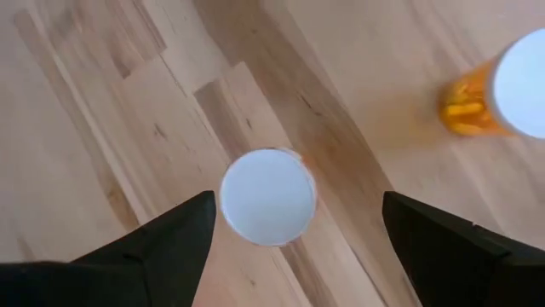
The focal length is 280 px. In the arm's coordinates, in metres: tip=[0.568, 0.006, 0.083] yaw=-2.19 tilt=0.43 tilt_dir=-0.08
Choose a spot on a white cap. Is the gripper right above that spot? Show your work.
White cap: pixel (515, 99)
Spot straight below the gripper: (307, 196)
Error right in the picture ≈ 0.083 m
Error up in the picture ≈ 0.042 m
Picture right, in the arm's axes = (cos(yaw), sin(yaw)) = (cos(-2.19), sin(-2.19)) = (-0.580, -0.814)
Picture up, in the arm's axes = (-sin(yaw), cos(yaw)) = (0.814, -0.580)
Move = error right * picture right + error up * picture up = 0.083 * (-0.580, -0.814) + 0.042 * (0.814, -0.580) = (-0.014, -0.092) m
Goal = tip + move = (0.568, 0.006) + (-0.014, -0.092) = (0.554, -0.086) m
Length of the move = sqrt((-0.014)^2 + (-0.092)^2) = 0.093 m
Lined up (within 0.02 m)? 0.093 >= 0.02, so no
